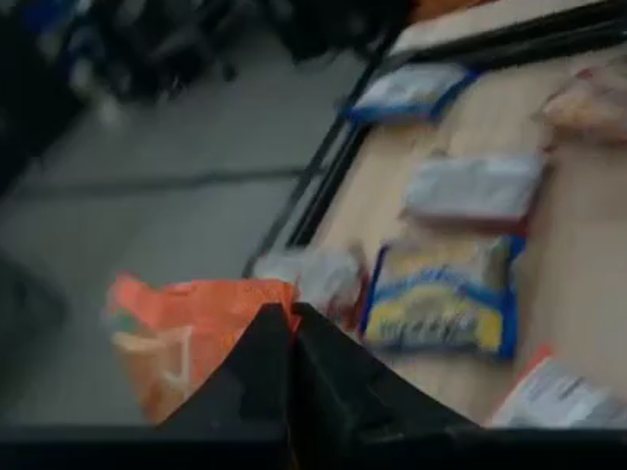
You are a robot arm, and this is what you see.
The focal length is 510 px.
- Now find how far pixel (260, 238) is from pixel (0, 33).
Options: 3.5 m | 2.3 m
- 3.5 m
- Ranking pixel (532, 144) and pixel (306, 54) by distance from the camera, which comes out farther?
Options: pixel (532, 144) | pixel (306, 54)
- pixel (306, 54)
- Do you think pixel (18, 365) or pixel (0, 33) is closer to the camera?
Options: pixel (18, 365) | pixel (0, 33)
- pixel (18, 365)
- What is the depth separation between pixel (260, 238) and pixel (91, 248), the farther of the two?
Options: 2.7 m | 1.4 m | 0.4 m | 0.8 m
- 0.8 m
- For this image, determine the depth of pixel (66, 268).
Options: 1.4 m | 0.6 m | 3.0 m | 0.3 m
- 3.0 m
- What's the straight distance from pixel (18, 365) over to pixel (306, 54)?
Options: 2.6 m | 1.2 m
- 2.6 m
